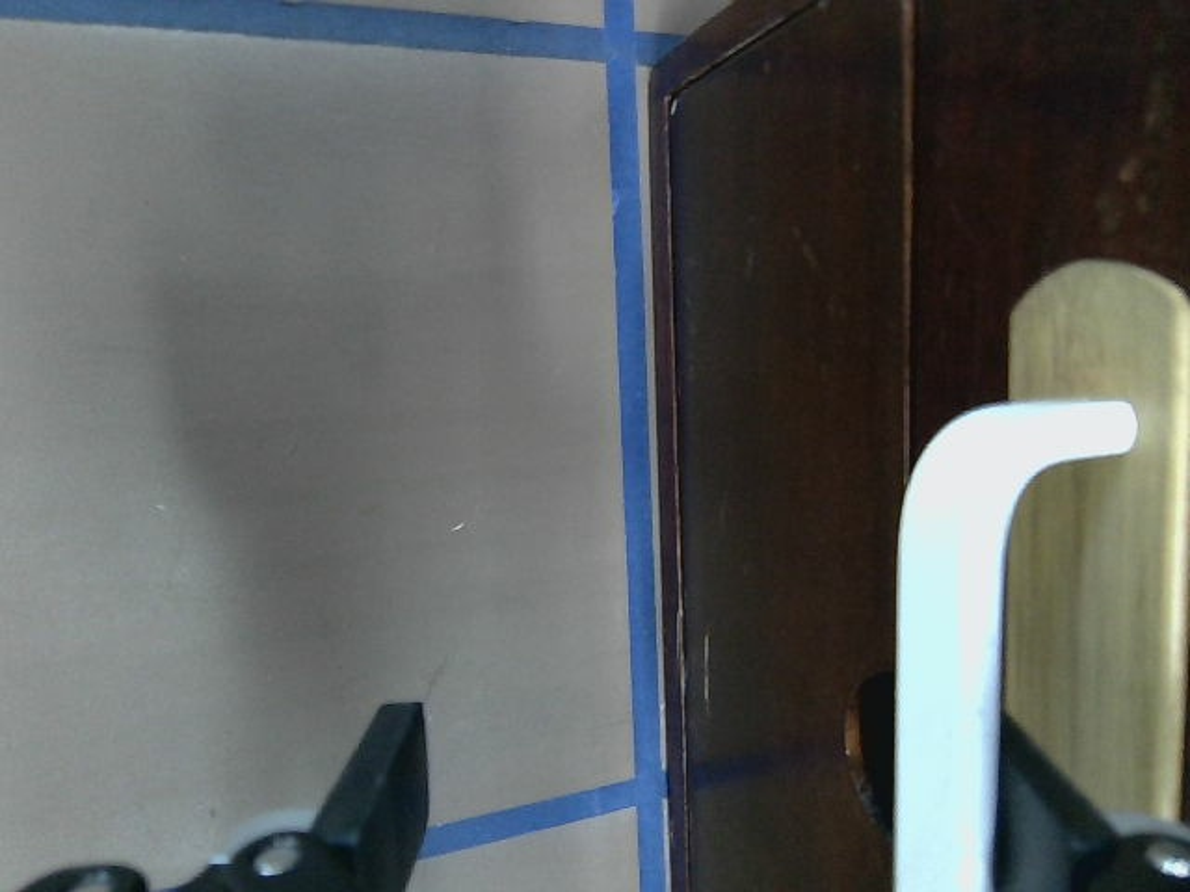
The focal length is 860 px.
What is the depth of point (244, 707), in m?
0.241
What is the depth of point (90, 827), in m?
0.230
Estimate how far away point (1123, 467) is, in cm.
12.0
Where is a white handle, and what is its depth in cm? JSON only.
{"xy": [969, 482], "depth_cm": 11.2}
